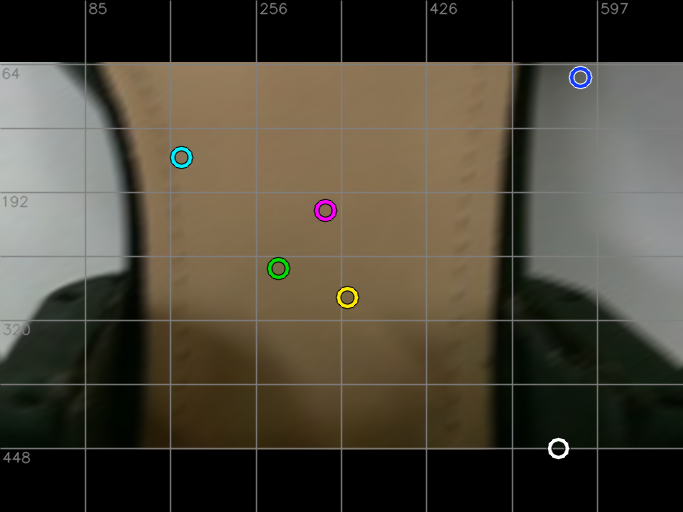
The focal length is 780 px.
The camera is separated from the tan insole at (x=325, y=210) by 3.4 inches.
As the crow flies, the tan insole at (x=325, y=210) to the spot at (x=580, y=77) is 2.5 inches.
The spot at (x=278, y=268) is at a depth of 3.4 inches.
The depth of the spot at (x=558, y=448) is 3.2 inches.
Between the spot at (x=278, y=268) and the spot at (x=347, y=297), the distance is 0.3 inches.
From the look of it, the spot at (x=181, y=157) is 3.4 inches from the camera.
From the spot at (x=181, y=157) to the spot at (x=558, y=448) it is 2.0 inches.
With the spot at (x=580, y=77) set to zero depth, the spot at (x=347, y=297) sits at -1.7 inches.
